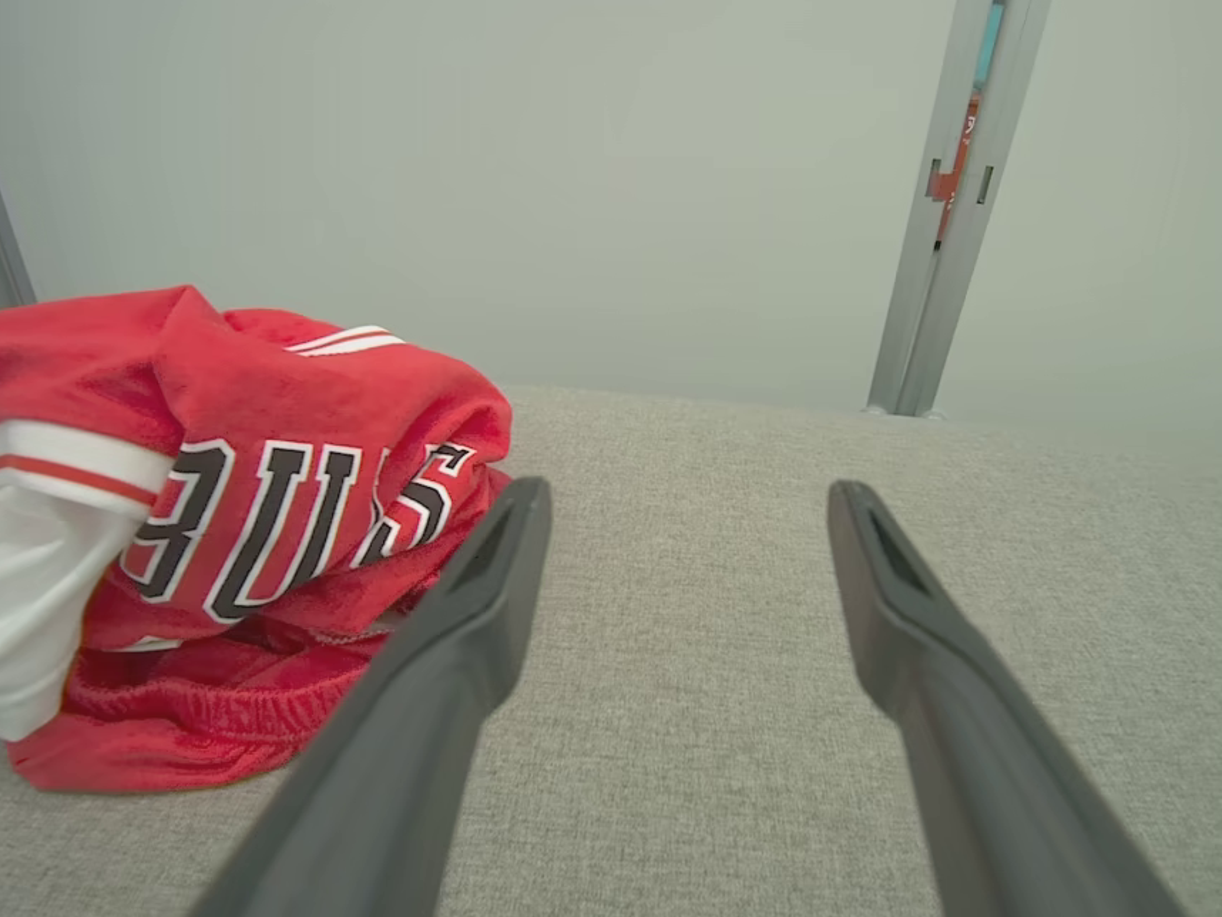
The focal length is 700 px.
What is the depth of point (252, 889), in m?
0.053
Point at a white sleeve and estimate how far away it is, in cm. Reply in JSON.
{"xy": [6, 553], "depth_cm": 17.9}
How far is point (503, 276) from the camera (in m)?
0.728
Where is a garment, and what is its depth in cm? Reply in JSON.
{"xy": [208, 477], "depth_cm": 17.8}
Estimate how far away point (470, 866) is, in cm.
19.3
